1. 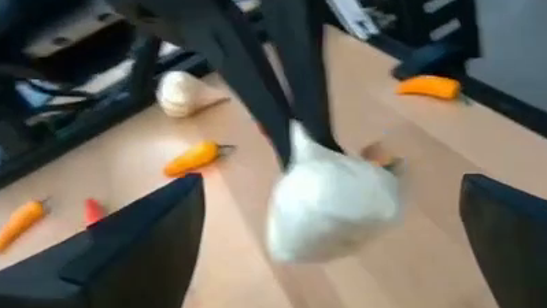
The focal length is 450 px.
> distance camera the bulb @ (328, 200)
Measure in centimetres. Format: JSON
{"estimate_cm": 10.8}
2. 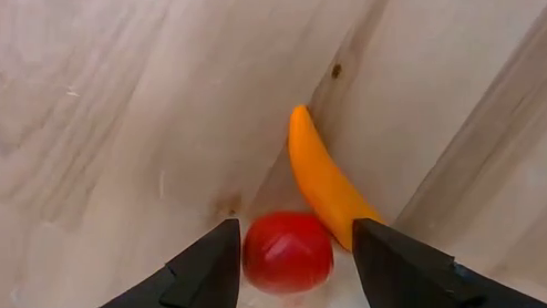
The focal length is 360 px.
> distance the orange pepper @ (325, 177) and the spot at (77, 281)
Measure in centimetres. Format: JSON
{"estimate_cm": 9.2}
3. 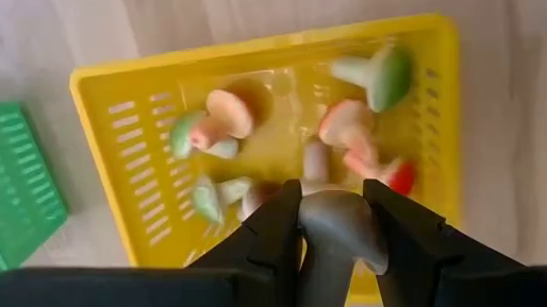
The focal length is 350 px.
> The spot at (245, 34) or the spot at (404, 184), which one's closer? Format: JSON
{"estimate": "spot at (404, 184)"}
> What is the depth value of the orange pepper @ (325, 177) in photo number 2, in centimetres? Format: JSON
{"estimate_cm": 10.5}
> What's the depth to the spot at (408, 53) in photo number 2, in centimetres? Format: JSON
{"estimate_cm": 10.6}
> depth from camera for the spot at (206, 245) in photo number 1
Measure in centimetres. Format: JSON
{"estimate_cm": 31.2}
